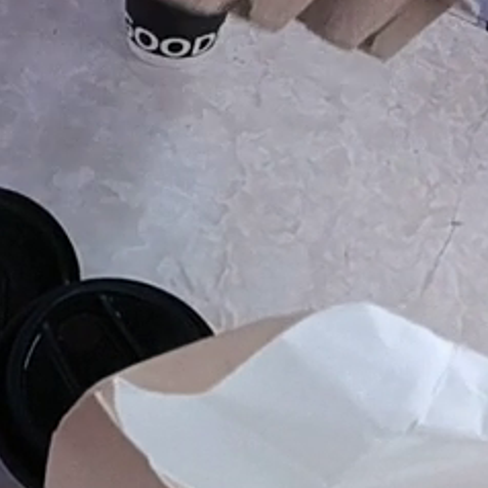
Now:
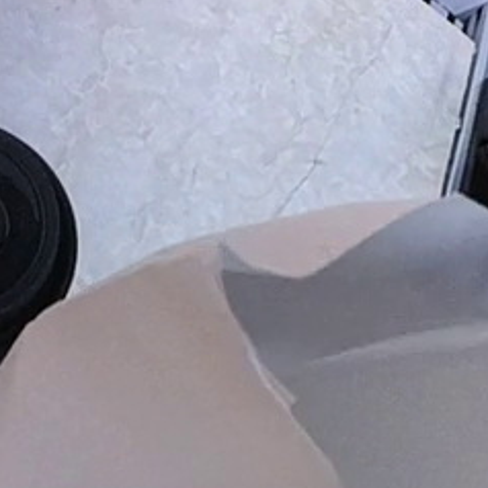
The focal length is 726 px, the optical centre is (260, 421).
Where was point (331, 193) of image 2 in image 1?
[474, 250]
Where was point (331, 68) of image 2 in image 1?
[448, 131]
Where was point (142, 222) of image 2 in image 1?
[308, 310]
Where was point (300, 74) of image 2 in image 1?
[421, 143]
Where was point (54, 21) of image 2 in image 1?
[187, 139]
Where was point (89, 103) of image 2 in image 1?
[237, 209]
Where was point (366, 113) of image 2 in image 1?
out of view
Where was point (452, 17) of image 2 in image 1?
out of view
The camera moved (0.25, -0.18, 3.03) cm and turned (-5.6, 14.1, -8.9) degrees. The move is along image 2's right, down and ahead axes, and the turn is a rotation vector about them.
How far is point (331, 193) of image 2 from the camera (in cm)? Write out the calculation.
In image 1: (474, 250)
Lens distortion: too large to triangulate
Depth by eye ≈ 43.5 cm
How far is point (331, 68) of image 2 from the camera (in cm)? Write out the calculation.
In image 1: (448, 131)
Lens distortion: too large to triangulate
Depth by eye ≈ 46.0 cm
